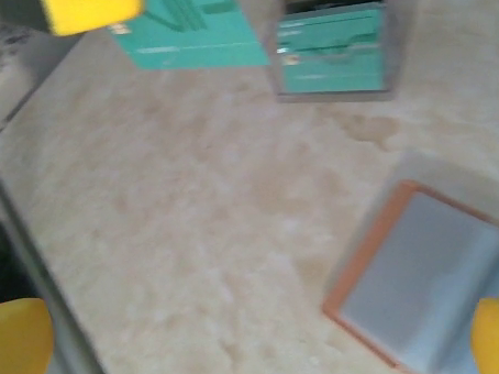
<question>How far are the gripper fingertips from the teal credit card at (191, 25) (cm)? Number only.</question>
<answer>12.5</answer>
